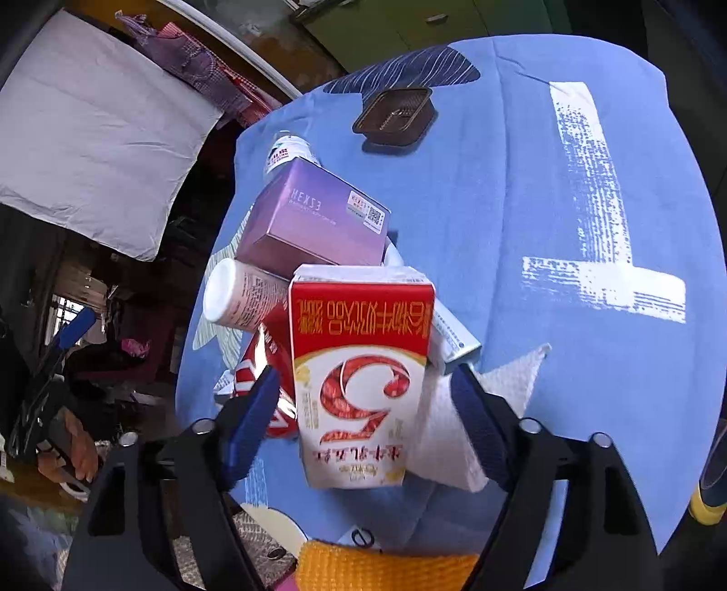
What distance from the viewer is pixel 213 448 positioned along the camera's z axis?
6.8 centimetres

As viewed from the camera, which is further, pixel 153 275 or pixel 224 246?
pixel 153 275

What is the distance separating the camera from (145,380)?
1.23 metres

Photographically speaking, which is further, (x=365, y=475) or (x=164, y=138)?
(x=164, y=138)

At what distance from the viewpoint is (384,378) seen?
0.333 ft

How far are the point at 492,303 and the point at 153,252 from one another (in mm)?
1017

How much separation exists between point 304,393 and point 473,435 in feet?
0.21

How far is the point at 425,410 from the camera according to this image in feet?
0.39

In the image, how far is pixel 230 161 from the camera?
4.498ft

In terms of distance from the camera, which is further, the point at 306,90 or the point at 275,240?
the point at 306,90

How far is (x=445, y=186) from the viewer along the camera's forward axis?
0.19 m

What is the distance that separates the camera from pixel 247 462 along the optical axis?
7.5 centimetres

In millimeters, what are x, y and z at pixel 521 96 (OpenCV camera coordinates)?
(139, -174, 161)

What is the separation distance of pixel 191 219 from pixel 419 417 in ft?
8.30

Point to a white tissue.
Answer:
[454,423]

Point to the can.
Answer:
[268,363]

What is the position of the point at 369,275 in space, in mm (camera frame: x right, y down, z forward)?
(3, -8, 99)

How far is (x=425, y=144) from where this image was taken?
208 millimetres

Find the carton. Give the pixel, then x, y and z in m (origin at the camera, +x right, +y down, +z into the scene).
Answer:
[358, 372], at (0.000, 0.027, 0.100)

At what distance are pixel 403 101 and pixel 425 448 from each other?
0.924 feet
